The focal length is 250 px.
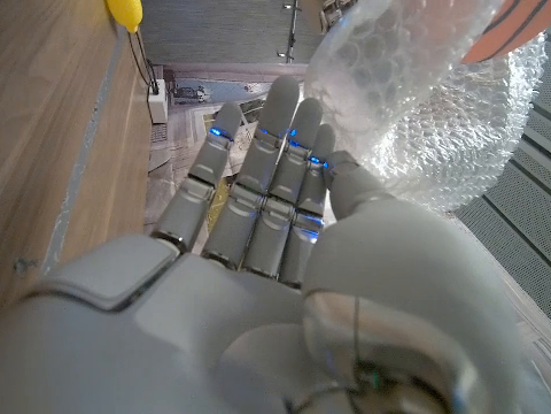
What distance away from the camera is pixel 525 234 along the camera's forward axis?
117.3 cm

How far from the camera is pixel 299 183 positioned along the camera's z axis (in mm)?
118

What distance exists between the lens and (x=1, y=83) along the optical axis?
0.627 ft

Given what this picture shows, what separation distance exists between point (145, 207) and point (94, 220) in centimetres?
29.9

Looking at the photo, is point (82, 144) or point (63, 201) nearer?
point (63, 201)

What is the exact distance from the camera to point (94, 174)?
0.34m

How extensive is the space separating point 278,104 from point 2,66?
231 millimetres

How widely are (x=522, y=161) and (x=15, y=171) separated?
1648 mm

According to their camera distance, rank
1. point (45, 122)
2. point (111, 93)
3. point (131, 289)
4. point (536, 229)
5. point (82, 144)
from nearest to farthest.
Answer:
point (131, 289) < point (45, 122) < point (82, 144) < point (111, 93) < point (536, 229)

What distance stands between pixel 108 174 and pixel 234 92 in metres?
0.69

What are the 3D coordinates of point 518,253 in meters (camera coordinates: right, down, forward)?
(1.078, 0.193, 1.166)

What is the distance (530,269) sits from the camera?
1.11 m

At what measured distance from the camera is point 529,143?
1.15 m

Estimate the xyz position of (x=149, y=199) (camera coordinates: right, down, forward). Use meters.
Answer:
(-0.316, -0.017, 0.629)

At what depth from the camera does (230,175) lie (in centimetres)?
64.8

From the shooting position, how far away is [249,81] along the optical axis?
3.490ft

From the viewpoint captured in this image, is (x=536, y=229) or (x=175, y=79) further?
(x=536, y=229)

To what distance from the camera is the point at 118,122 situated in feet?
1.52

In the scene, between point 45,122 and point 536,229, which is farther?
point 536,229

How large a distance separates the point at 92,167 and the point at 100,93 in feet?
0.41

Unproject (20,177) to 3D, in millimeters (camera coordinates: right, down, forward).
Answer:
(-204, -21, 198)

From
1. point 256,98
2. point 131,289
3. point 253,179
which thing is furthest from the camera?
point 256,98

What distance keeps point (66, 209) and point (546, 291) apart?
5.144 feet
